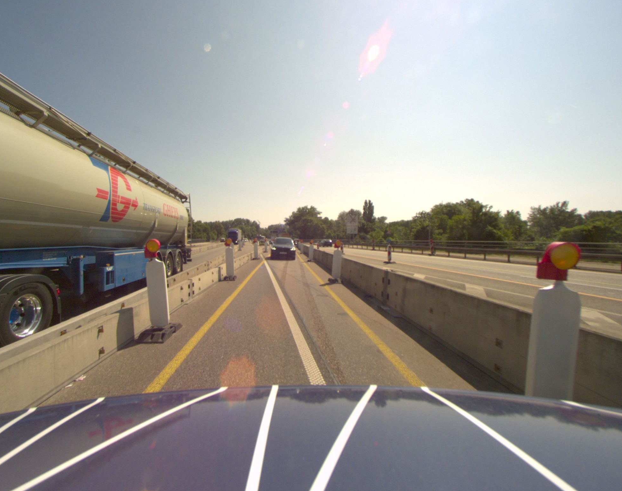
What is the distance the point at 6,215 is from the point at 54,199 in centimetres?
88

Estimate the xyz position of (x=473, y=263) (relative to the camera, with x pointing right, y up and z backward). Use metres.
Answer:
(10.50, -1.15, -20.68)

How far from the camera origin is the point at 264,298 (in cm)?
791

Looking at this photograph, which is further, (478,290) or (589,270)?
(589,270)

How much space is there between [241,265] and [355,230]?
160 feet

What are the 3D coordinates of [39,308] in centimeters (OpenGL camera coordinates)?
(-412, -96, -393)

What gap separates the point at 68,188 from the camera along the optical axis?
4.59 meters

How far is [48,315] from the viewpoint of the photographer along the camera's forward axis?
4.13m

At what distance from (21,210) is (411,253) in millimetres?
31019

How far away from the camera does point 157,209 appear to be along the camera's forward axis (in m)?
8.92

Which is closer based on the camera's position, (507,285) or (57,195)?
(57,195)

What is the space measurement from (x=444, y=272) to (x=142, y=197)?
560 inches

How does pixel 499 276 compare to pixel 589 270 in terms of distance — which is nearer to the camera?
pixel 499 276

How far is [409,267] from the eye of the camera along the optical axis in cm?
1778

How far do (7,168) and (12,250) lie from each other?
52.6 inches

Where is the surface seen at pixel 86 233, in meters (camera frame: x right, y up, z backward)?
(-4.64, 0.25, -5.44)

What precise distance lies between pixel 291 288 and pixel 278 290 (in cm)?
47

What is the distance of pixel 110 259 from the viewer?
20.0ft

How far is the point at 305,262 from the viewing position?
20.0 meters

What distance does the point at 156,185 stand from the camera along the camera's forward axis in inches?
371

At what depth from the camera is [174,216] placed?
10.9m

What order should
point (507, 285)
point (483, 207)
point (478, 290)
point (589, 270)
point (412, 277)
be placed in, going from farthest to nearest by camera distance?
point (483, 207) → point (589, 270) → point (412, 277) → point (507, 285) → point (478, 290)

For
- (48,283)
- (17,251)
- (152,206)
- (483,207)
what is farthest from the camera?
(483,207)
